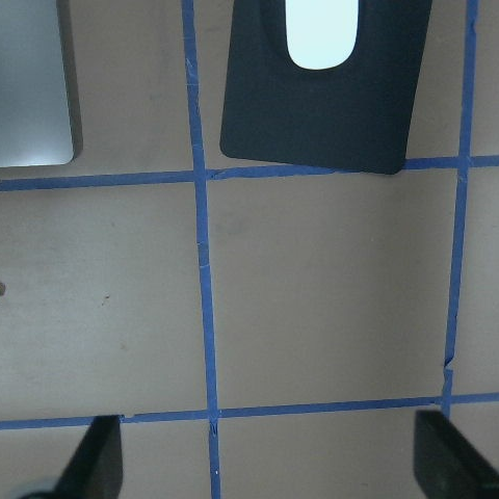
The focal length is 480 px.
* **jaw tip to the mouse distance:** 0.347m
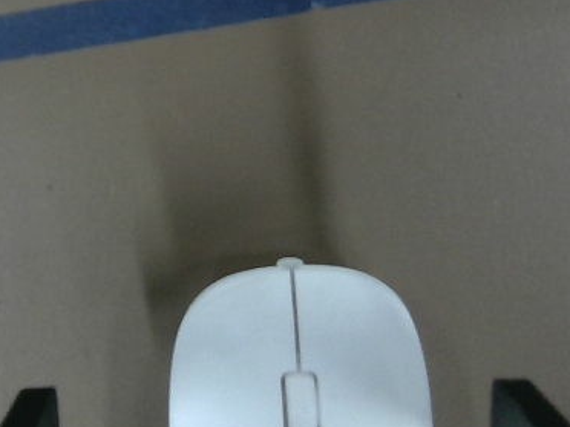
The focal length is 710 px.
* **jaw tip to the mouse distance:** 0.011m
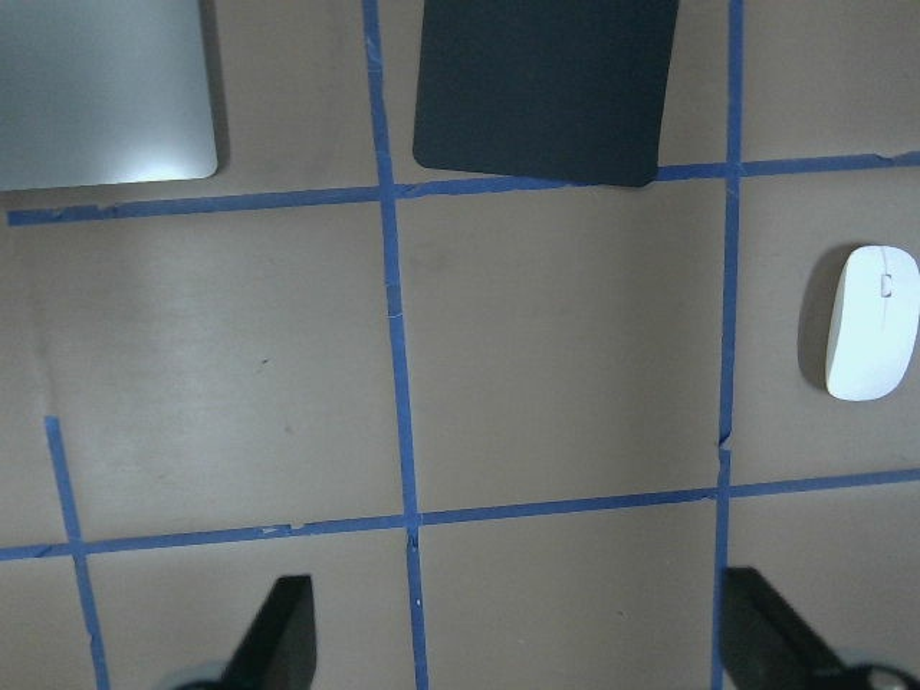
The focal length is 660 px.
* **jaw tip to the mouse distance:** 0.416m
